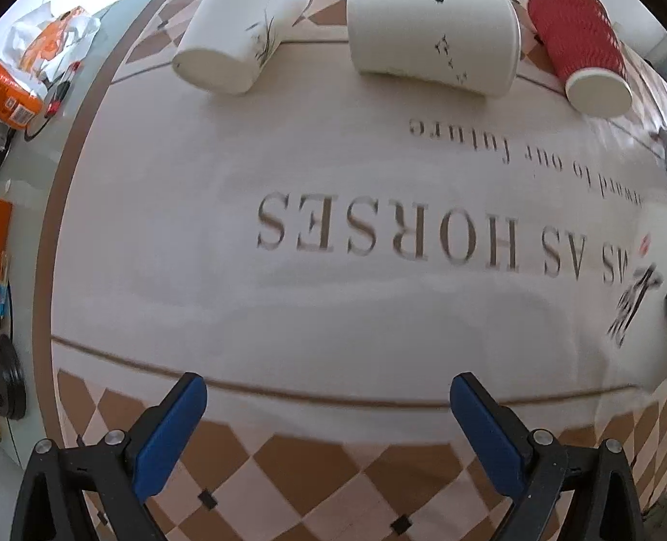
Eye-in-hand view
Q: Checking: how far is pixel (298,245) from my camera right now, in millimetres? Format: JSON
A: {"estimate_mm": 148}
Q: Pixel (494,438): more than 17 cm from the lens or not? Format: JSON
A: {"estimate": false}
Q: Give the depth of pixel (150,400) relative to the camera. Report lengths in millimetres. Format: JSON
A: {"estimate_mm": 141}
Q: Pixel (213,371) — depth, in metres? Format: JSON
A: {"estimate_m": 0.142}
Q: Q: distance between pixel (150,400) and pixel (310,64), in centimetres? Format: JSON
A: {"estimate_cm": 23.7}
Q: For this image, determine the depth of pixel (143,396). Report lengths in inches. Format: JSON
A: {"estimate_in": 5.6}
